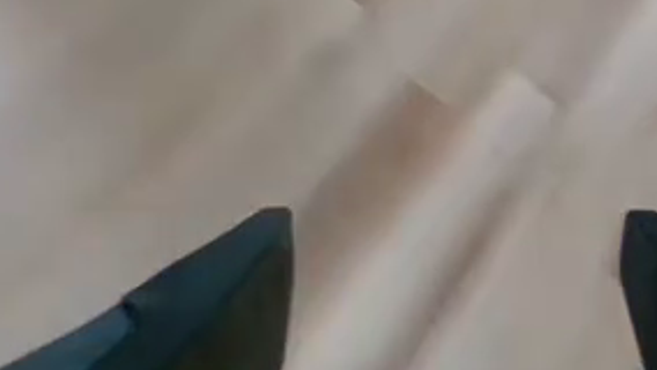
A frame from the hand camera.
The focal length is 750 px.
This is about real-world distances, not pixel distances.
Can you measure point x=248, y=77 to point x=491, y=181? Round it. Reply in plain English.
Going straight from point x=248, y=77 to point x=491, y=181 covers 13 cm.

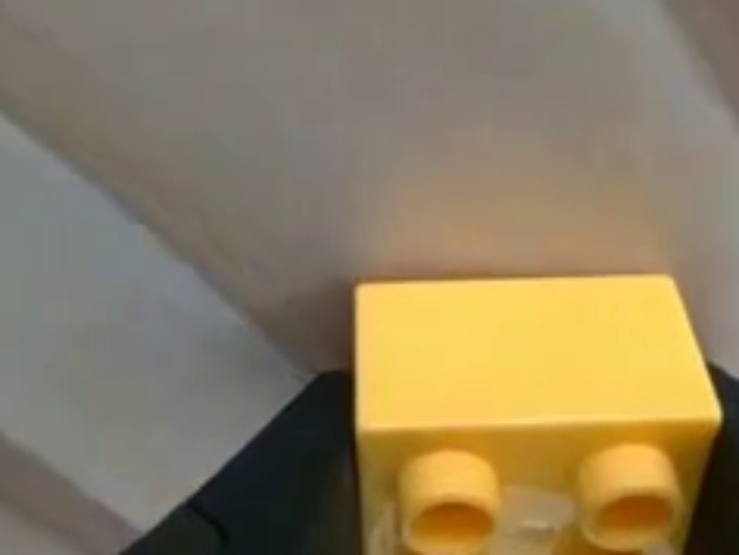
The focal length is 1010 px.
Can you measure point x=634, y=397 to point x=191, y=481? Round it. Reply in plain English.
Going straight from point x=634, y=397 to point x=191, y=481 covers 6 cm.

